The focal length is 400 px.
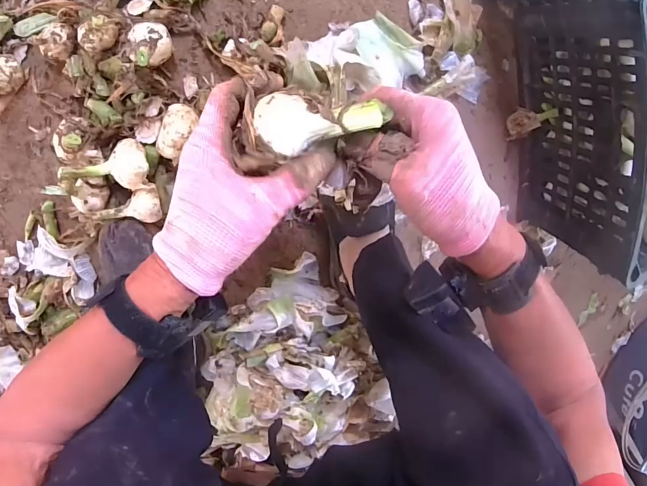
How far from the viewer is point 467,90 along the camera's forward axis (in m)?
0.456

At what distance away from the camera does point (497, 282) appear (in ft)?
0.821

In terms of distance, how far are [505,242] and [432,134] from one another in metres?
0.084

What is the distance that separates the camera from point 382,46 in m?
0.406

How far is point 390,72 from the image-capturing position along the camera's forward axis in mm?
410

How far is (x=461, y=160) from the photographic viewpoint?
0.759ft

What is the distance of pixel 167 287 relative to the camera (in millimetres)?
225

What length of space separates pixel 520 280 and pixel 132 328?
252 mm

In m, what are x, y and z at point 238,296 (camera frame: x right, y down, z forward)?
(-0.107, 0.069, 0.508)

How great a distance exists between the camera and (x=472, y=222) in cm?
23.6

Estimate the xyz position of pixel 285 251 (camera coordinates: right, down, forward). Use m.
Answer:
(-0.047, 0.010, 0.491)

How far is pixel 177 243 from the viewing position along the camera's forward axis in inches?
8.80

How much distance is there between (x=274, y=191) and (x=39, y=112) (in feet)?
1.124

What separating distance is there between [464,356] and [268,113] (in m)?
0.207

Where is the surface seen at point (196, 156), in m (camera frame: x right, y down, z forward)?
(-0.074, -0.051, 0.225)

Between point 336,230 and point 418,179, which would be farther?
point 336,230

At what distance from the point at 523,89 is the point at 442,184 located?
36.9cm

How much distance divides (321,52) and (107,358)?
1.143 ft

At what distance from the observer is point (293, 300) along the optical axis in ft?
1.620
